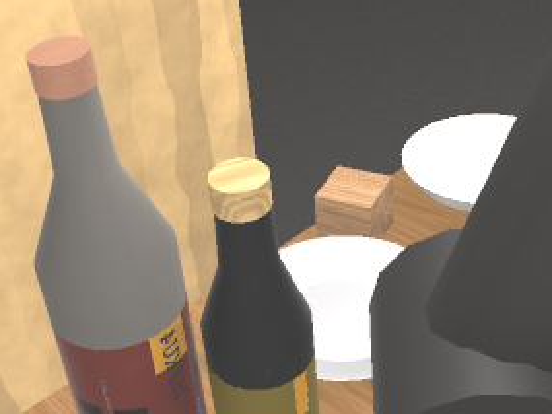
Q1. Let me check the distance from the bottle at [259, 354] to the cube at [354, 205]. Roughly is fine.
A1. 0.28 m

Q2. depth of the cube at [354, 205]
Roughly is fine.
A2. 0.74 m

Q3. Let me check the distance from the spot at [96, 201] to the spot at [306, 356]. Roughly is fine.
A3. 0.14 m

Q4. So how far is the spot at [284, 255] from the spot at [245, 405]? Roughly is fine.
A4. 0.25 m

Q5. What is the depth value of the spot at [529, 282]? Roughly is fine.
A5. 0.32 m

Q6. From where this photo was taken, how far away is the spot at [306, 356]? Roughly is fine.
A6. 0.50 m

